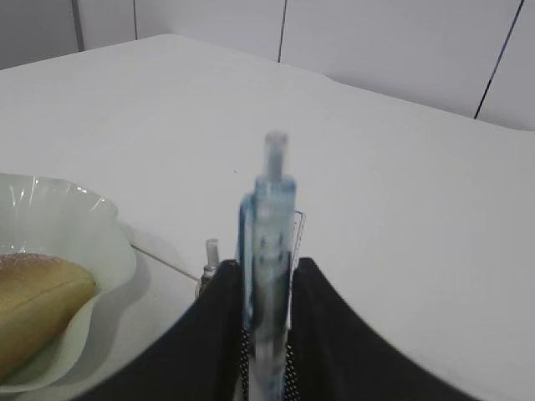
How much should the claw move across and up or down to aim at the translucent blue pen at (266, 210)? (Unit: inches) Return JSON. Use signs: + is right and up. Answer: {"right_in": 0, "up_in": 1}
